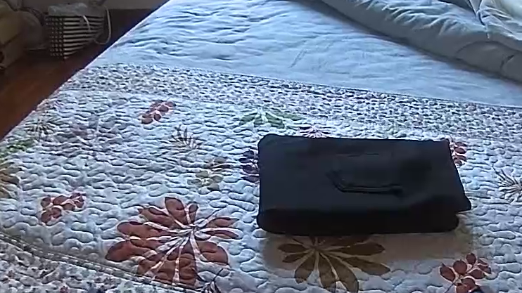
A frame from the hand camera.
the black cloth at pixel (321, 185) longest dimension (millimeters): 310
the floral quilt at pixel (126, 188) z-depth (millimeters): 662
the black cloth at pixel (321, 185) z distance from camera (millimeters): 640
